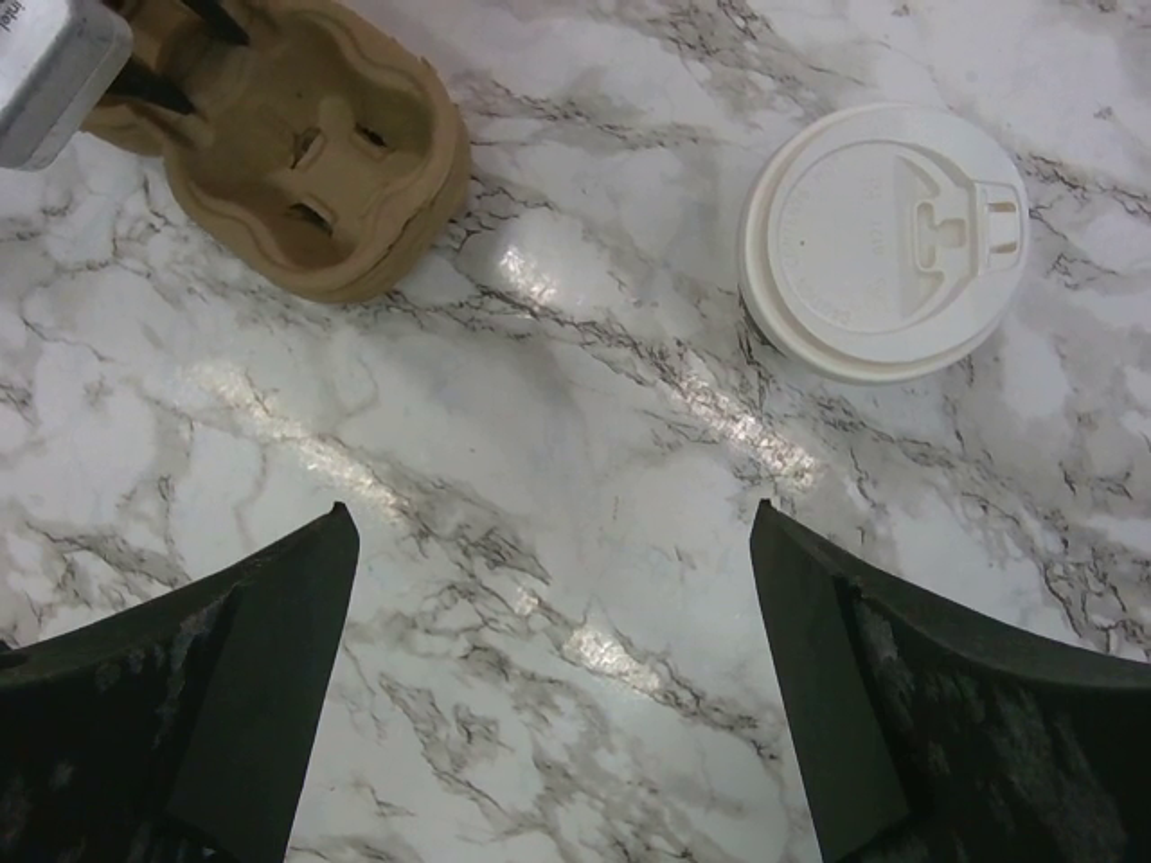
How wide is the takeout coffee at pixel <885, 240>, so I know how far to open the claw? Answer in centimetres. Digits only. 8.5
